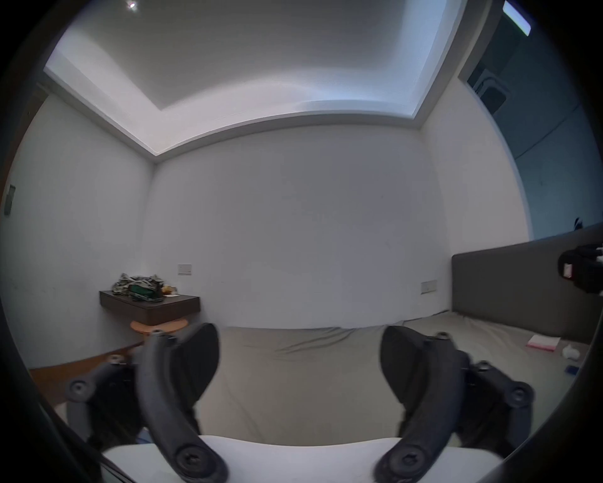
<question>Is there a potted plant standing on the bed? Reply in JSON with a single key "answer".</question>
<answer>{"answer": "no"}</answer>
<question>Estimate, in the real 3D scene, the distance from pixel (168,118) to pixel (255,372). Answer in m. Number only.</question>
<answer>2.52</answer>
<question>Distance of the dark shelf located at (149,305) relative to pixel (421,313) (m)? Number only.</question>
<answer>2.06</answer>
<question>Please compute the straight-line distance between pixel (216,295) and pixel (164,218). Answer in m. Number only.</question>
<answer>1.04</answer>
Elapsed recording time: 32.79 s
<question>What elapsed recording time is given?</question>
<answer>32.79 s</answer>
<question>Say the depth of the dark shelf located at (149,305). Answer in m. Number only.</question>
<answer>0.86</answer>
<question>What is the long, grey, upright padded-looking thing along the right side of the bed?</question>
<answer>It is the headboard of the bed.</answer>
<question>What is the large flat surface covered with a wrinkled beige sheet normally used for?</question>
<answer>It is a bed, normally used for sleeping or resting on.</answer>
